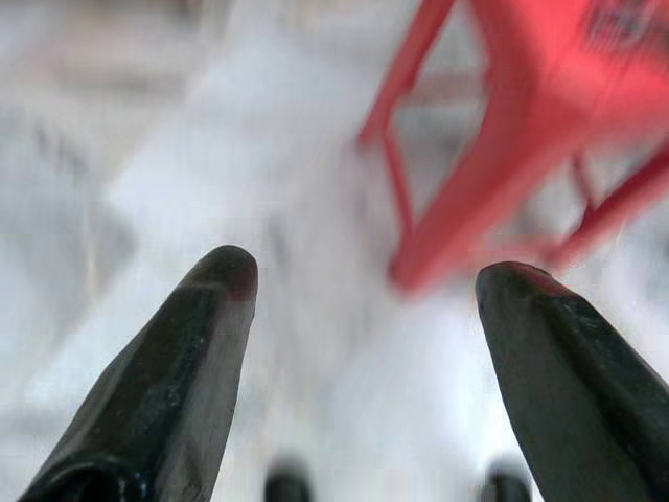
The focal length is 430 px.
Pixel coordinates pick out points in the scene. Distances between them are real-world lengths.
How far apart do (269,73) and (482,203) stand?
1.891 ft

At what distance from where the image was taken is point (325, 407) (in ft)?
2.137

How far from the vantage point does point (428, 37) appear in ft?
1.760

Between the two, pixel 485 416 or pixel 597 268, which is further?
pixel 597 268

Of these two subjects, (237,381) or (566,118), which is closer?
(237,381)

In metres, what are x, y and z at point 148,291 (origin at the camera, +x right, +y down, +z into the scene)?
(-0.307, 0.065, 0.691)

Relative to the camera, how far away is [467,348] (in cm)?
70.4

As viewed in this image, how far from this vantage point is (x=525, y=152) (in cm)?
39.5

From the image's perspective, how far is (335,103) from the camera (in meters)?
0.858

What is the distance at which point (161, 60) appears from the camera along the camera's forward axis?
84.8 centimetres

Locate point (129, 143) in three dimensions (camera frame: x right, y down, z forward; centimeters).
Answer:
(-39.0, -20.1, 79.2)

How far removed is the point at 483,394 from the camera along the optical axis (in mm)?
677

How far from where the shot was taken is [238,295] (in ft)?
0.283

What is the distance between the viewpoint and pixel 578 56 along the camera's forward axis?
1.193 ft

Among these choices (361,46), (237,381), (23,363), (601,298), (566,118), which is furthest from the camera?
(361,46)

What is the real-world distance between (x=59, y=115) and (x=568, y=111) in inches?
33.85

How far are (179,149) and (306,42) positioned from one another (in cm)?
35.3

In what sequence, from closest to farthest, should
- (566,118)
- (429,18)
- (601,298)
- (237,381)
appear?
(237,381) < (566,118) < (429,18) < (601,298)

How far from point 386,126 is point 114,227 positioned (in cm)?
50.1

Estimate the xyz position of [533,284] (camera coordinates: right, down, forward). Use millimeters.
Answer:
(38, 7, 83)

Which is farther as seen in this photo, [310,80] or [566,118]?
[310,80]

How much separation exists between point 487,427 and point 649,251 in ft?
1.643

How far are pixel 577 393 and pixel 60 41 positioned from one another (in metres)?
1.074
